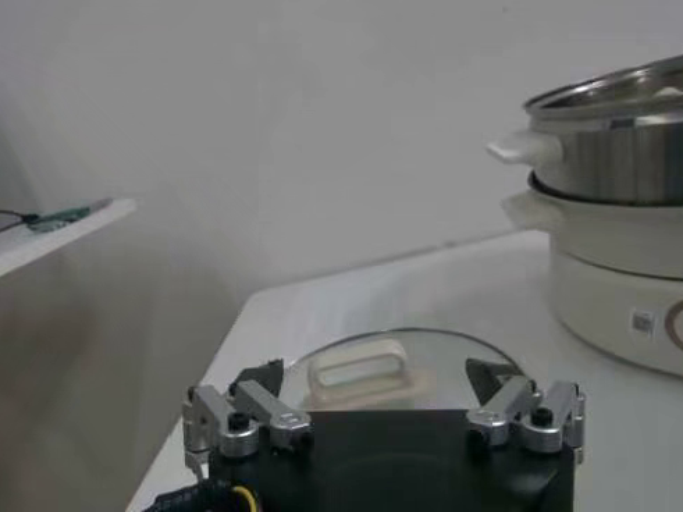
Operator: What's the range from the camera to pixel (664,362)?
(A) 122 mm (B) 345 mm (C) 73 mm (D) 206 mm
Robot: B
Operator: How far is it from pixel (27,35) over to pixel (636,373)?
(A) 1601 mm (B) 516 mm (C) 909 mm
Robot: C
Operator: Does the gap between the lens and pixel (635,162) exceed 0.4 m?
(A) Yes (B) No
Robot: B
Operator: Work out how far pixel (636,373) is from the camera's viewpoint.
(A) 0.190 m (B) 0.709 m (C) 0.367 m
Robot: C
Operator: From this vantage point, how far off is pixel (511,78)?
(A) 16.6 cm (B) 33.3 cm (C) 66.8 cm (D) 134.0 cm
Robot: C
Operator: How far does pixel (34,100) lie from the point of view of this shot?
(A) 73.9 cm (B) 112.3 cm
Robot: A
